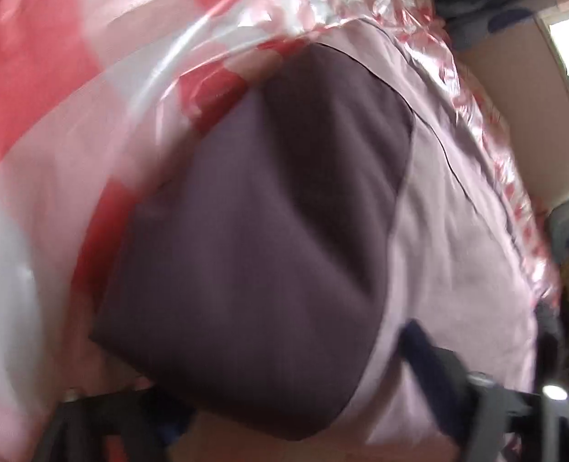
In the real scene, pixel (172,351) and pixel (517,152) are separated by 130.3 centimeters, point to point.
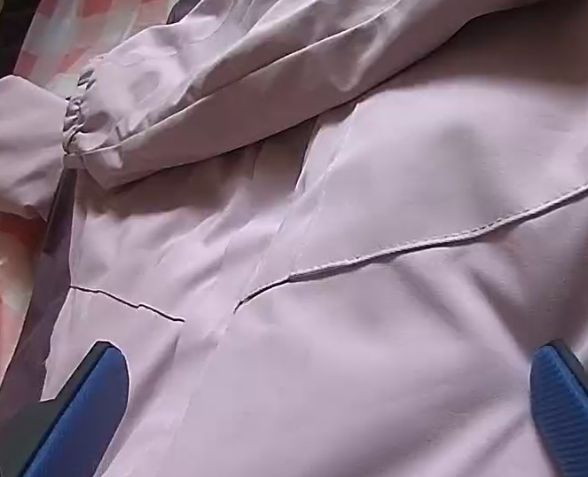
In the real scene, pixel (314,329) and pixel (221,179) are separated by 11.8 centimeters, point to point.
